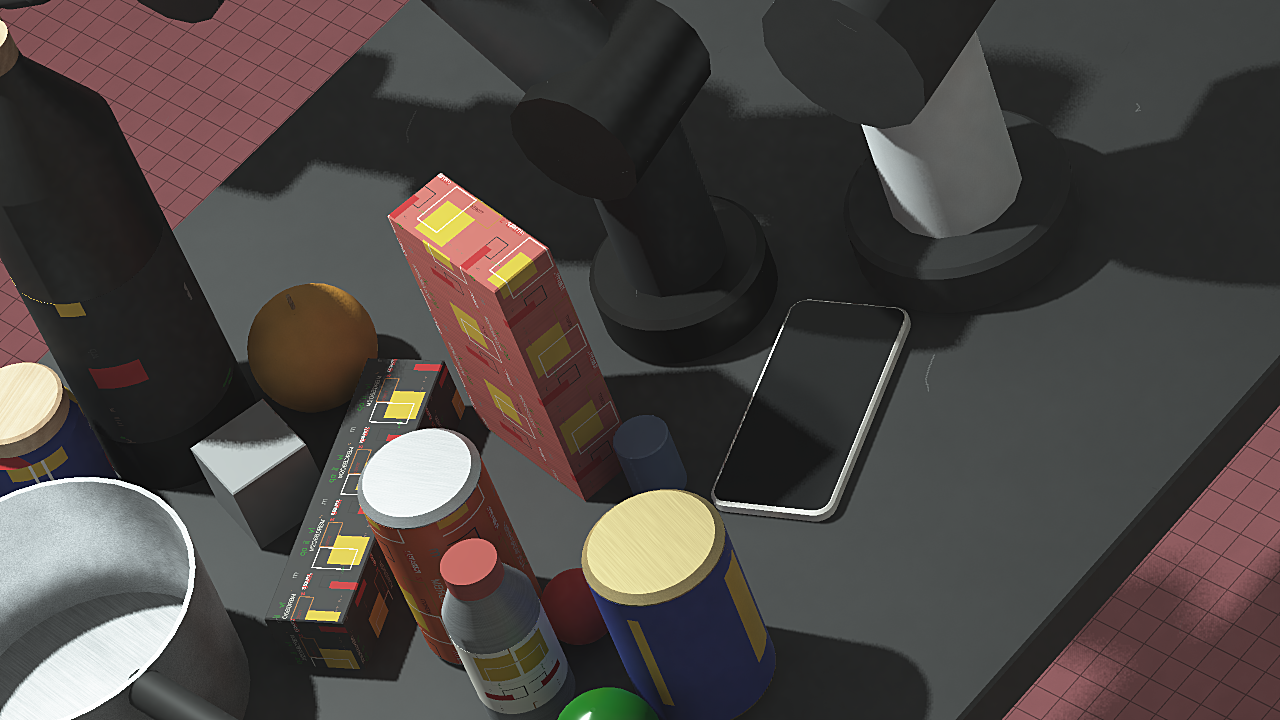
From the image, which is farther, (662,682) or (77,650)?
(77,650)

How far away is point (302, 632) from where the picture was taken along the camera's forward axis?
2591 mm

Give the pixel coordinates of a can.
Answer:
(679, 606)

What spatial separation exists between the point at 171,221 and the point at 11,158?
174.5 cm

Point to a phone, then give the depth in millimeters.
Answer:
(811, 410), 2627 millimeters

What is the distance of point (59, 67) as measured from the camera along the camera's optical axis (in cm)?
447.7

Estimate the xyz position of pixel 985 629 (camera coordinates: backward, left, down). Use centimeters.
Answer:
(-250.7, -17.5, 13.6)

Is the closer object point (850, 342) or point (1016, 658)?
point (1016, 658)

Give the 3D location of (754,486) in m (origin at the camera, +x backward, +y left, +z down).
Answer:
(-2.603, -0.060, 0.066)

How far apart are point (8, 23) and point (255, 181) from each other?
1.710 meters

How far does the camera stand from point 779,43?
255.7 cm

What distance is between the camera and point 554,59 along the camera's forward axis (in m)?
2.565

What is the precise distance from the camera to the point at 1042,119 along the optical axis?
273.6 cm

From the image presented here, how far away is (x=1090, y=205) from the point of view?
8.802ft

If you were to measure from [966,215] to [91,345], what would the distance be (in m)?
0.472

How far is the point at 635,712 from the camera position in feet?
8.099

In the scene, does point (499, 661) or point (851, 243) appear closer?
point (499, 661)

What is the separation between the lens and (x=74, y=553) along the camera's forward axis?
2.659m

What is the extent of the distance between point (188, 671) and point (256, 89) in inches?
74.27
